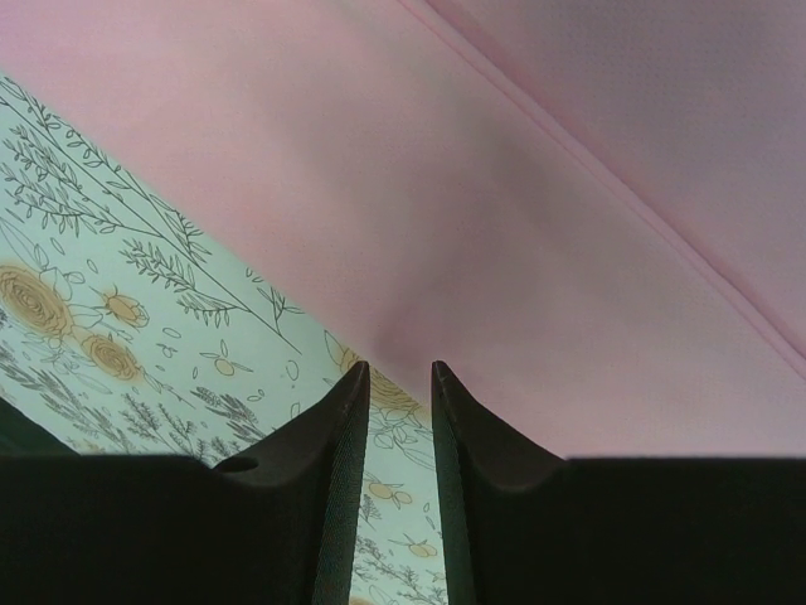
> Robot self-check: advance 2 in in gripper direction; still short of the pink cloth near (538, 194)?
No.
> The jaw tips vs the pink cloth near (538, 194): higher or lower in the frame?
Lower.
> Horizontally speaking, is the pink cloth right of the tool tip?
Yes.
